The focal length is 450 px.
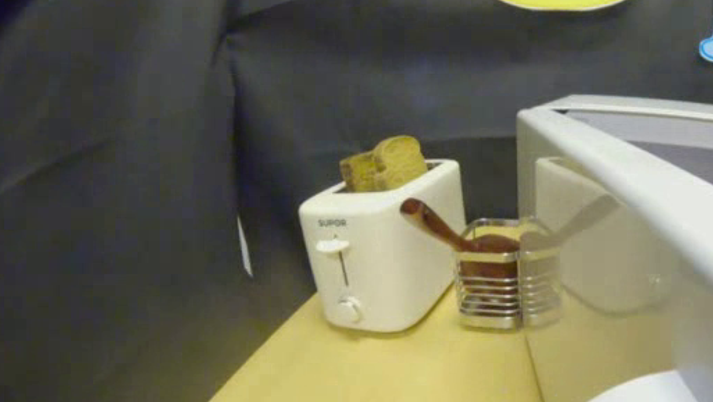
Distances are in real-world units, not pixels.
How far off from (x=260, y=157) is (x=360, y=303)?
58.9 centimetres

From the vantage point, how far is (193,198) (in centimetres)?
85.1

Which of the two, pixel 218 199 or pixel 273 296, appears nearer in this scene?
pixel 218 199

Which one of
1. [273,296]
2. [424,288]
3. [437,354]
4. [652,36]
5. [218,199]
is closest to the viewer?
[437,354]

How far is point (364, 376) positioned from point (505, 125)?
1.856 feet

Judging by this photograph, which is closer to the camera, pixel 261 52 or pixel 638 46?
pixel 638 46

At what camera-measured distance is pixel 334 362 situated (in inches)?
18.79

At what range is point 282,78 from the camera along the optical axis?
0.92 meters

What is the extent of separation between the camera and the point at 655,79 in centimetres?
64.6

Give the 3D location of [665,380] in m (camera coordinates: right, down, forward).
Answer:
(0.076, 0.050, 0.082)

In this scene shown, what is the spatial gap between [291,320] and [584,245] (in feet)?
1.64

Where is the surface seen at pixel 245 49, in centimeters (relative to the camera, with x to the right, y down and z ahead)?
(-29.0, -39.1, 93.4)

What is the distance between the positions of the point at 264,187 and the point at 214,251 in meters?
0.20

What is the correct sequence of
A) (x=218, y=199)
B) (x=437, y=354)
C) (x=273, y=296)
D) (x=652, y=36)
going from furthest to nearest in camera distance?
(x=273, y=296) > (x=218, y=199) > (x=652, y=36) > (x=437, y=354)

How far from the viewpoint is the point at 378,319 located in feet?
1.65

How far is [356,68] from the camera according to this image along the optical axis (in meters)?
0.86

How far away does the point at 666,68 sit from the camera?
63.2cm

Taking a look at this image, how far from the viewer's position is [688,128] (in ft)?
0.98

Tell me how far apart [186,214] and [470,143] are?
22.13 inches

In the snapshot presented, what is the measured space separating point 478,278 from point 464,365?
0.11 metres

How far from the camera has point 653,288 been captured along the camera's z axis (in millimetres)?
100

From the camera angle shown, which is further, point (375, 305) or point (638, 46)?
point (638, 46)

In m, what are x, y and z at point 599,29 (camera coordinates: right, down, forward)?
(0.379, -0.379, 0.669)
